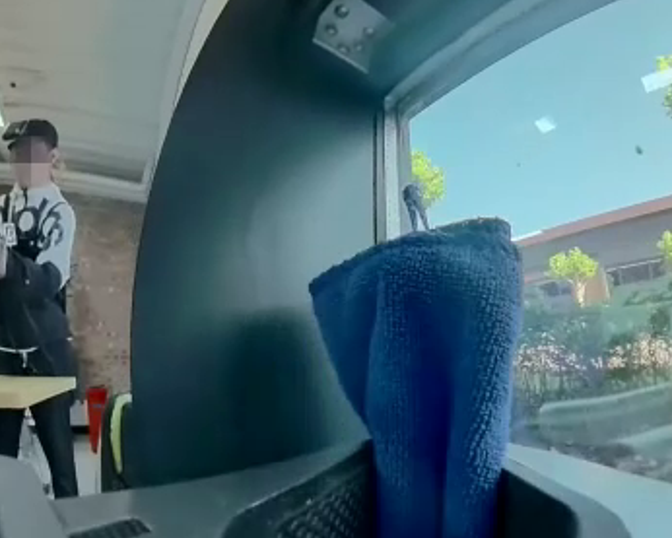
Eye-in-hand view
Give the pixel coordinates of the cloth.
[422, 395]
